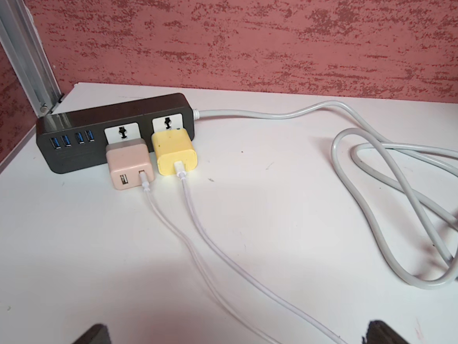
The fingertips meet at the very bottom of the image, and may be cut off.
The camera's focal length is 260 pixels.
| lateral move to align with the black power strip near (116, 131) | Left: 12.9 cm. |
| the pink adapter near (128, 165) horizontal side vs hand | Left. |
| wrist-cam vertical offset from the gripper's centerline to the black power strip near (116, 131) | Up: 0.9 cm. |
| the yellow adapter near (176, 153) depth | 28.3 cm. |
